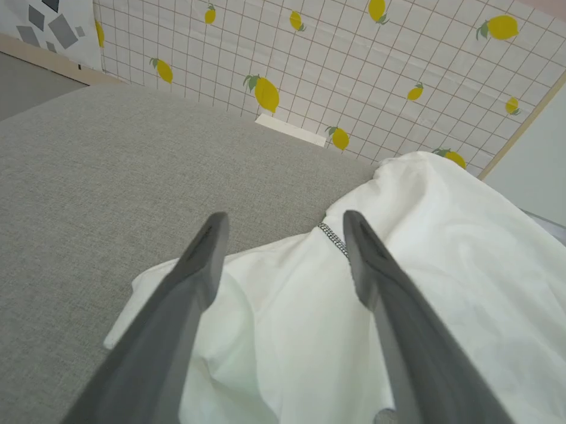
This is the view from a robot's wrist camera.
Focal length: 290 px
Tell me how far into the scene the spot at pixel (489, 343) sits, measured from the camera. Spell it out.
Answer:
Twenty-three centimetres.
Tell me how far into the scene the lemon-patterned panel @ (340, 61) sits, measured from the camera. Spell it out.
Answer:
Seventy-eight centimetres.
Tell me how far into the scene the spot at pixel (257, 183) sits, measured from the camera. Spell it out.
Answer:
Twenty-nine centimetres.
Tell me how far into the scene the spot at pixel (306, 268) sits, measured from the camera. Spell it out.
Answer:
Twenty-two centimetres.
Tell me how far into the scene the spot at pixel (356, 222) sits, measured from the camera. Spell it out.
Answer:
Ten centimetres.
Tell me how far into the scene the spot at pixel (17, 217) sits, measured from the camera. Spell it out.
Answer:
Twenty centimetres.
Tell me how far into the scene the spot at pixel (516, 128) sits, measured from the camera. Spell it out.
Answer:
Seventy-seven centimetres.
